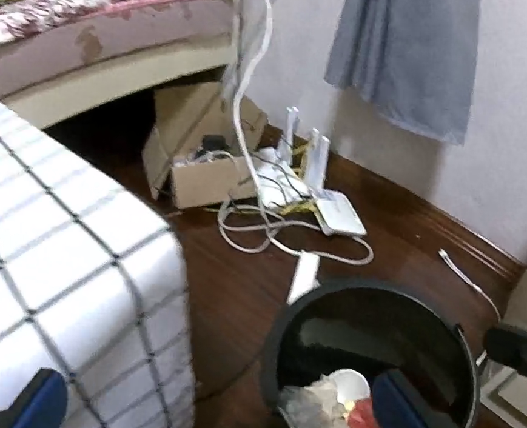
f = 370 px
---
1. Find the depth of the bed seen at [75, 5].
586 mm.
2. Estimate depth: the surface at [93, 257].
153 mm.
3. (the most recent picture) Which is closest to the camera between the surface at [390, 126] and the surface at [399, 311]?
The surface at [399, 311].
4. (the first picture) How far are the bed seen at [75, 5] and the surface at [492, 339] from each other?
801 mm.
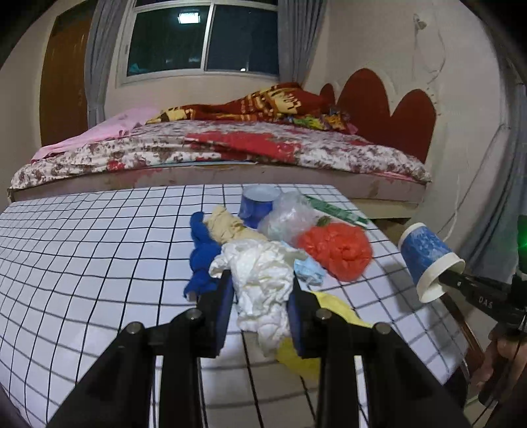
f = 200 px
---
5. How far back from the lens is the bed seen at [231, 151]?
515 mm.
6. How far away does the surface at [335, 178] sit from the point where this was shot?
610 mm.
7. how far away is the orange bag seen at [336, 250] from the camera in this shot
243 mm.
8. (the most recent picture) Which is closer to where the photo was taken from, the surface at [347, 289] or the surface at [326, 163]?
The surface at [347, 289].
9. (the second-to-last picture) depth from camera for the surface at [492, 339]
139 mm.
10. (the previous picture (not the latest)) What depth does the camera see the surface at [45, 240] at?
159 mm.
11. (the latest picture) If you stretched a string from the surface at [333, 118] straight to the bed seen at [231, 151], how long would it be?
1091 mm.
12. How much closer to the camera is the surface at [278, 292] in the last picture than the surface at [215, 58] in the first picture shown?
864 mm.
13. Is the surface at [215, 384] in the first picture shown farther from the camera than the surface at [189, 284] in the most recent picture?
Yes.
